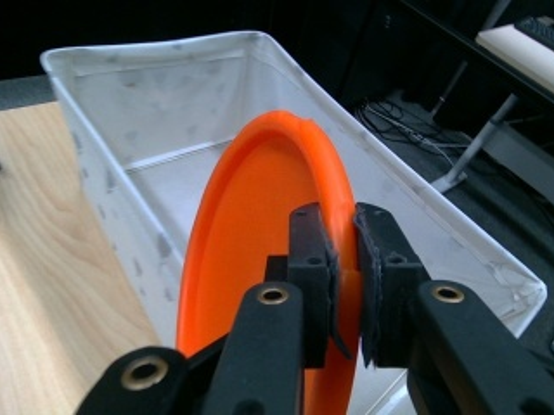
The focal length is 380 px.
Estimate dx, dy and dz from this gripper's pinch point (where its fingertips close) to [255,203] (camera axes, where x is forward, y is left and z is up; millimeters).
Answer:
(100, 30, 9)

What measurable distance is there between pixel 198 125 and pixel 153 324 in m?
0.296

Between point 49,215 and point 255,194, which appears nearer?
point 255,194

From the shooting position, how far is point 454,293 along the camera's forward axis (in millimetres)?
69

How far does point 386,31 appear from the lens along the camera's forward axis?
1.571 meters

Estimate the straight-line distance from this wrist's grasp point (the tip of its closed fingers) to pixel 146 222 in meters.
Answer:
0.214

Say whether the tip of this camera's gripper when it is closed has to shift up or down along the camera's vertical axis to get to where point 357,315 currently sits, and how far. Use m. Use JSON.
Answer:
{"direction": "down", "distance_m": 0.019}

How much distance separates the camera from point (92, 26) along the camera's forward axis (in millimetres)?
1357

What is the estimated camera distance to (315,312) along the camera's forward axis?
79 mm

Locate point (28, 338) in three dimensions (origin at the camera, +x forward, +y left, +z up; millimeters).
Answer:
(398, 249, -132)

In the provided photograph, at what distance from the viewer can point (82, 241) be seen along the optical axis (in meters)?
0.477

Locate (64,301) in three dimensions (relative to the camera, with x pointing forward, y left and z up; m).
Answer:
(0.427, 0.230, -0.103)

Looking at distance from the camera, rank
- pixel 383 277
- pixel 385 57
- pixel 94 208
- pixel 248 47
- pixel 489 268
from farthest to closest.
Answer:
pixel 385 57 → pixel 248 47 → pixel 94 208 → pixel 489 268 → pixel 383 277

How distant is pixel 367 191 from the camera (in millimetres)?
477

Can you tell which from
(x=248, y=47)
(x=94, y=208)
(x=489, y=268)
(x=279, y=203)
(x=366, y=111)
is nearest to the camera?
(x=279, y=203)

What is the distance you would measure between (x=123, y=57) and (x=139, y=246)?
0.233 m

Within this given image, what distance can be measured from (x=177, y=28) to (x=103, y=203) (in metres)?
1.353

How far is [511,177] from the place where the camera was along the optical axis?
183.9 cm

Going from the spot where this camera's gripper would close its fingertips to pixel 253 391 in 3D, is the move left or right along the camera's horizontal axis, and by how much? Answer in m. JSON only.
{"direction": "left", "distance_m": 0.021}

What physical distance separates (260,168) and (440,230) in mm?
280

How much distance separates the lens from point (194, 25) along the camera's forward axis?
1562mm

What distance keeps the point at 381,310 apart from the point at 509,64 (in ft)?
3.851

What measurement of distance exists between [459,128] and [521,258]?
772 mm

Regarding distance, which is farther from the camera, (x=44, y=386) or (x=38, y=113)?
(x=38, y=113)

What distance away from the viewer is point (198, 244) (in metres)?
0.251

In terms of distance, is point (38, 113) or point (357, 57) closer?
point (38, 113)

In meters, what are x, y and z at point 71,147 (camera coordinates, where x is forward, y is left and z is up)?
(0.567, 0.295, 0.086)
